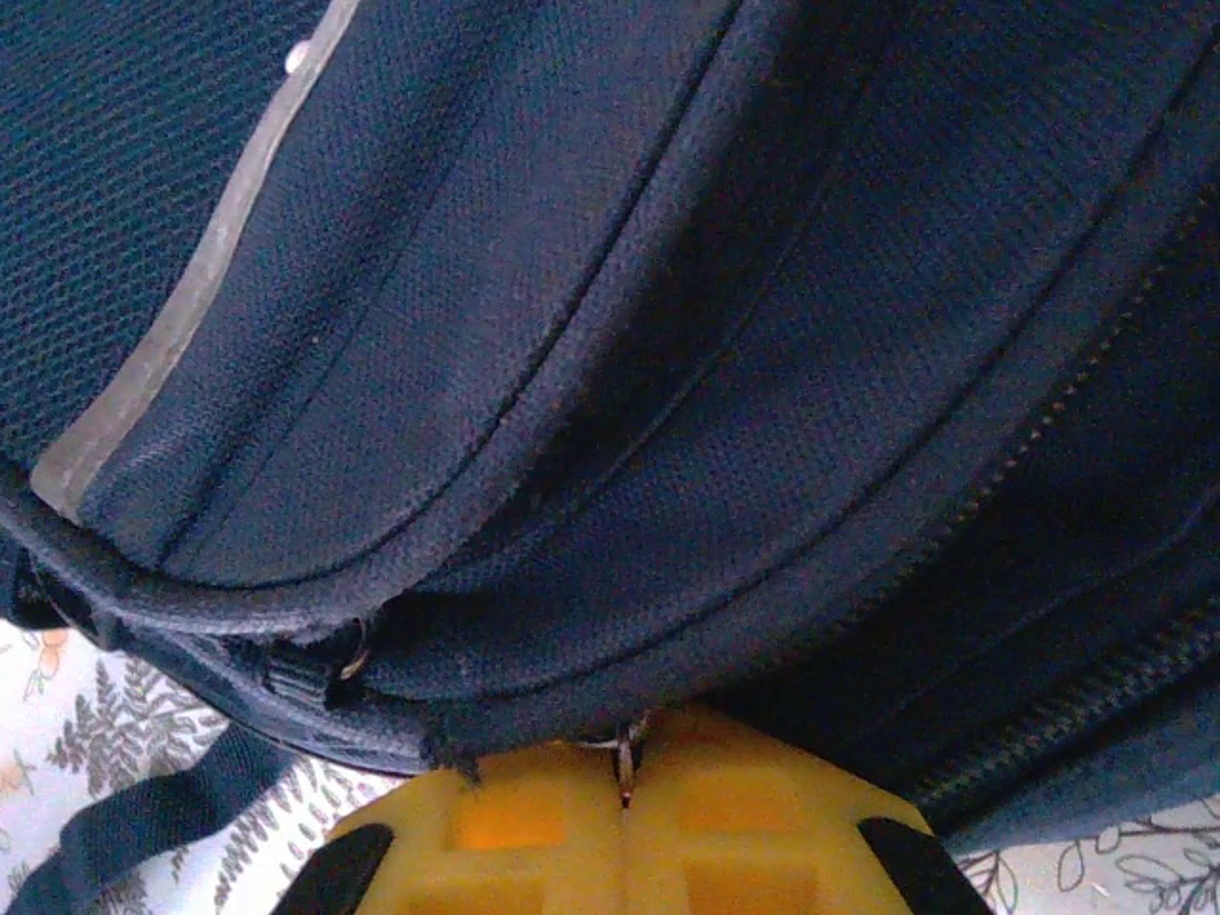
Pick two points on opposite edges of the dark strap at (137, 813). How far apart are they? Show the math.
Physical span ~ 1.8 cm
Edges: (123, 791), (161, 853)
Apparent span = sqrt((161 - 123)**2 + (853 - 791)**2) = 73 px
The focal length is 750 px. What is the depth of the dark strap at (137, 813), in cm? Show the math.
Distance = focal length * physical span / apparent span = 750 * 1.8 / 73 = 18.5 cm
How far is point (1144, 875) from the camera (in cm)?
10.9
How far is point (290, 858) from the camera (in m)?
0.172
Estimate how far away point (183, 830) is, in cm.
18.0
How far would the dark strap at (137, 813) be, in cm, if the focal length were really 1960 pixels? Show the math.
Distance = focal length * physical span / apparent span = 1960 * 1.8 / 73 = 48.3 cm
